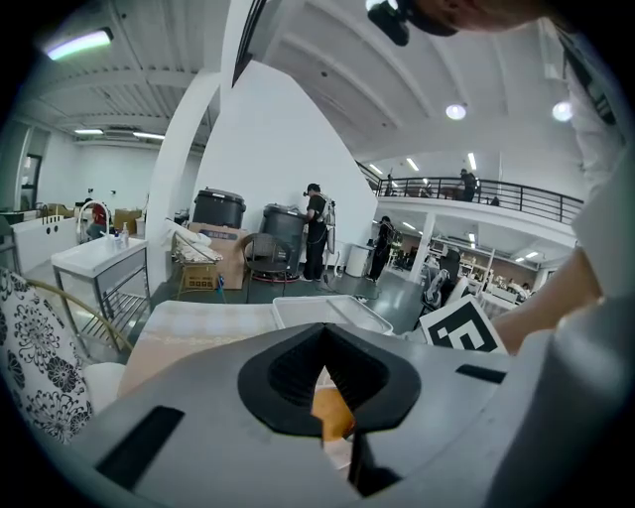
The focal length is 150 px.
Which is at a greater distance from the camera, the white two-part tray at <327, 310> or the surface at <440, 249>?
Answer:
surface at <440, 249>
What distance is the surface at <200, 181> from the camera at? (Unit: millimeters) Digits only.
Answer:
1657
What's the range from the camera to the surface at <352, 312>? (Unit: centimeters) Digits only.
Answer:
46.1
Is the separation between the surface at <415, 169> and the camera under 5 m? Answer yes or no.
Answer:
No
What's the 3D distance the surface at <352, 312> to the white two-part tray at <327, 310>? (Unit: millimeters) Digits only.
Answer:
82
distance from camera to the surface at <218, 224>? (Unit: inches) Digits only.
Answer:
54.4
